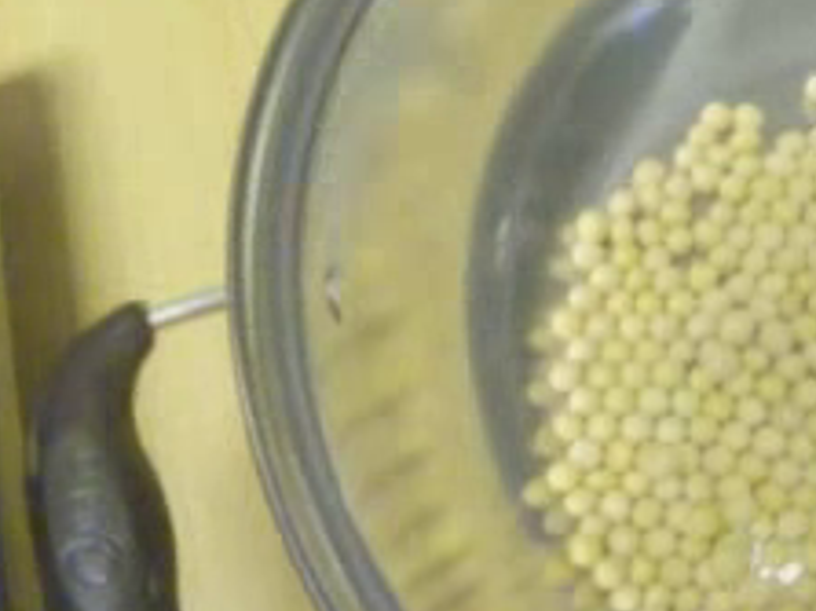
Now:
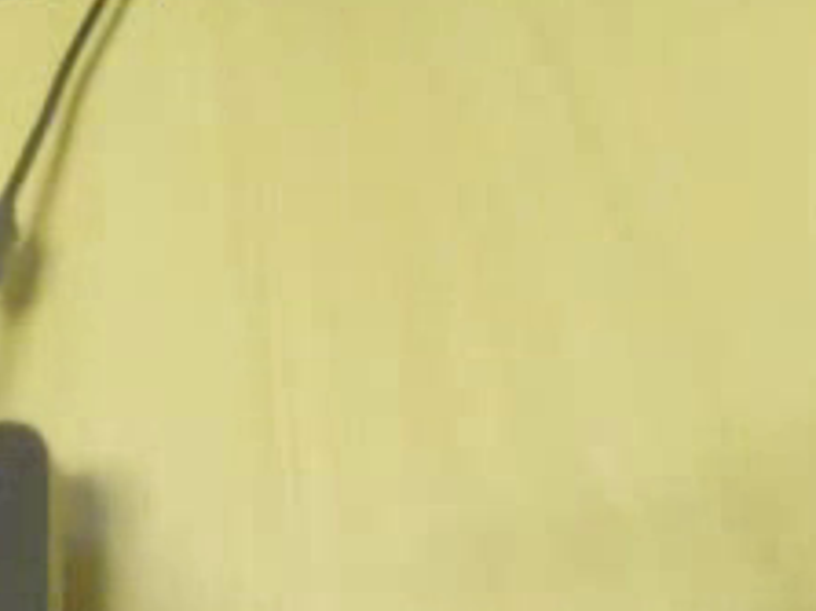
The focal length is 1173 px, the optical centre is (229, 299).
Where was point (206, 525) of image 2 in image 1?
[165, 99]
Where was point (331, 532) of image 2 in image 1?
hidden
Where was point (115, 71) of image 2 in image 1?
out of view
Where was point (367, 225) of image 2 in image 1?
out of view
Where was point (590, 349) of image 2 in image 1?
out of view
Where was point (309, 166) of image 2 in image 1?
out of view
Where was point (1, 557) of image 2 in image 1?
out of view
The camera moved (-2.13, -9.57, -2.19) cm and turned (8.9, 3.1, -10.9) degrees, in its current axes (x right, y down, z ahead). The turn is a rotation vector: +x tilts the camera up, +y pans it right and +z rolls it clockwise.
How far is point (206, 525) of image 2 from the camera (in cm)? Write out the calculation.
In image 1: (165, 99)
Lens distortion: too large to triangulate
Estimated depth ≈ 35.4 cm
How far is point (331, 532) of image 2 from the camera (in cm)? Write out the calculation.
In image 1: hidden, so can't triangulate
Estimated depth ≈ 34.4 cm
